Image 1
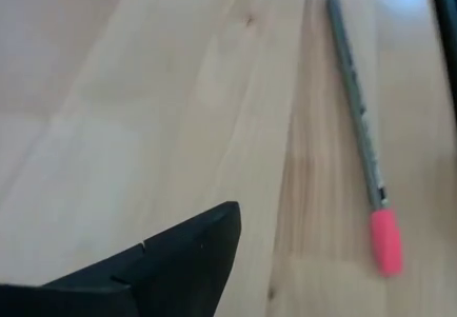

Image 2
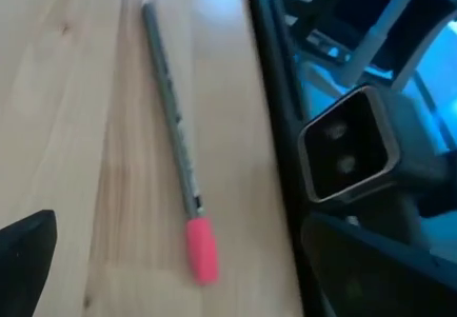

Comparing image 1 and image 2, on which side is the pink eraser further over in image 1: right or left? Right
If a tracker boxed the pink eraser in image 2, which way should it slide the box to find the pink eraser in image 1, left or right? Right
